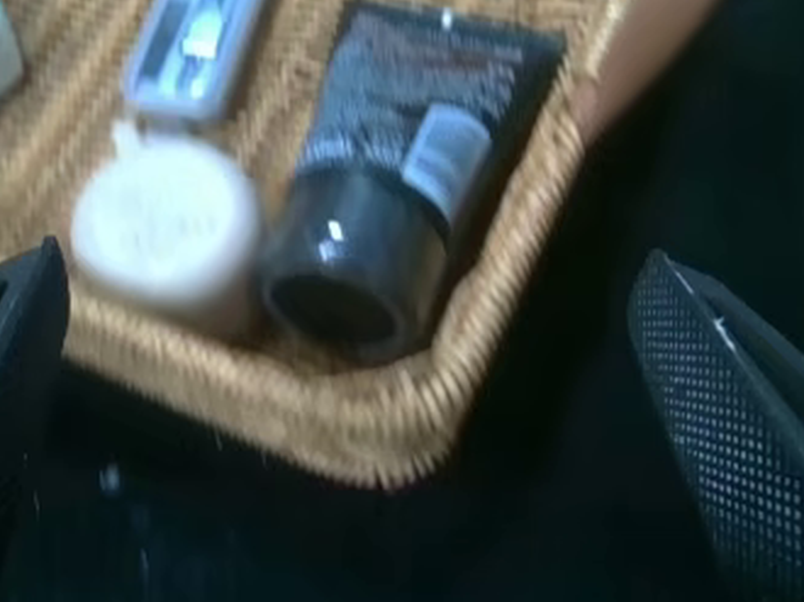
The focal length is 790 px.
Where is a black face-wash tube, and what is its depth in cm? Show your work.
Location: (437, 76)
Endpoints: (344, 353), (459, 16)
Size in the image = sqrt((459 - 344)**2 + (353 - 16)**2) = 356 px
Physical size ~ 9.6 cm
Distance = focal length * physical size / size in the image = 790 * 9.6 / 356 = 21.3 cm
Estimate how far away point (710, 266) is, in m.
0.240
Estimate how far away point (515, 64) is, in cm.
20.5
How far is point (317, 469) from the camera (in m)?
0.227
